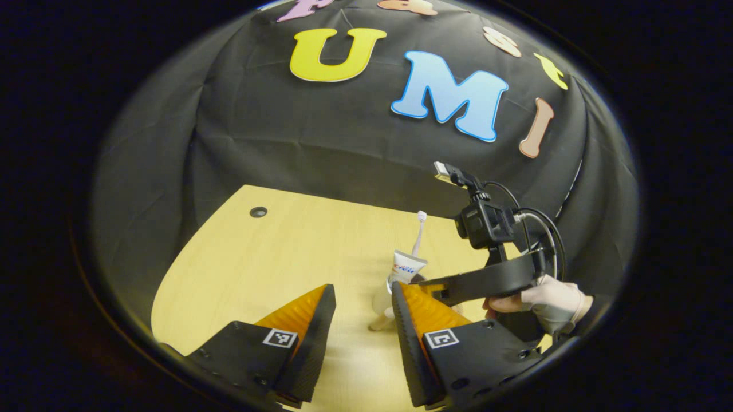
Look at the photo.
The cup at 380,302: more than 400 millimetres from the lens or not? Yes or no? no
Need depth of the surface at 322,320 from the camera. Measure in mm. 93 millimetres
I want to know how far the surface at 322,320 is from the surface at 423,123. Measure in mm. 647 millimetres
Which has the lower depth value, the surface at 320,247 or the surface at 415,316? the surface at 415,316
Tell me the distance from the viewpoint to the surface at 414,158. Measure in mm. 614 millimetres
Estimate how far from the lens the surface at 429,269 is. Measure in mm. 437 millimetres
